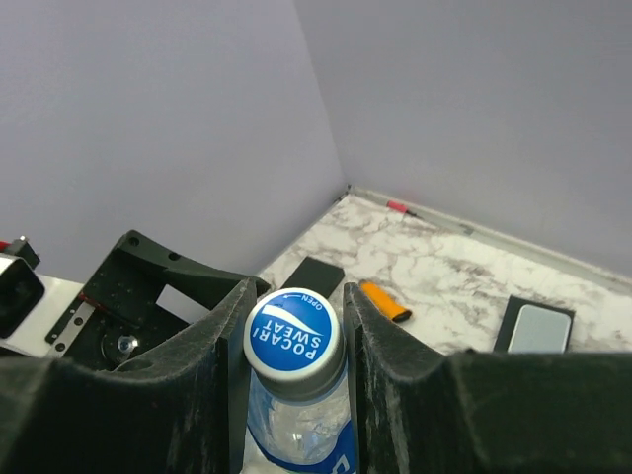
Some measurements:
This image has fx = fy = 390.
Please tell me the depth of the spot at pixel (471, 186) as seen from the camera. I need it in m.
0.797 m
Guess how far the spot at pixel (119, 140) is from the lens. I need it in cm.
63.9 cm
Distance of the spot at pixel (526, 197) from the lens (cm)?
71.9 cm
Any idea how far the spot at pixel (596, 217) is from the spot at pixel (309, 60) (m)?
0.649 m
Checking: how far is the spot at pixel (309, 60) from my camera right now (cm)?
86.4 cm
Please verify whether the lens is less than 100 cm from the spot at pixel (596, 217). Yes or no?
Yes
